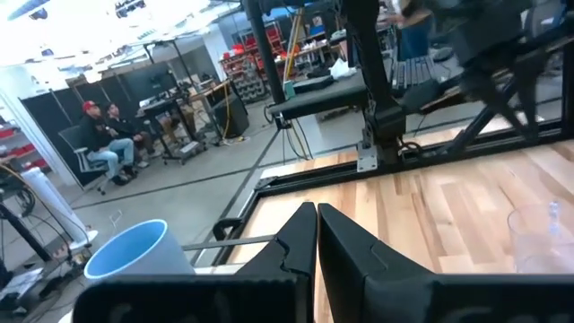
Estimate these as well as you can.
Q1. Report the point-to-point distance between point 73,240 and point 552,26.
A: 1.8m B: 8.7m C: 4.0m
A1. C

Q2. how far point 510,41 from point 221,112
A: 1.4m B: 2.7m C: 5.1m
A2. C

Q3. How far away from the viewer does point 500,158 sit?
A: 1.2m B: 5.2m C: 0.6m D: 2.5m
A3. C

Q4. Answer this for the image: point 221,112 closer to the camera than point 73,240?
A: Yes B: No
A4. B

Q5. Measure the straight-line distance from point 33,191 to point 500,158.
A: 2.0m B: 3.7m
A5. B

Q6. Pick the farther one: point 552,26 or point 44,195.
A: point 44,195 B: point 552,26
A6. A

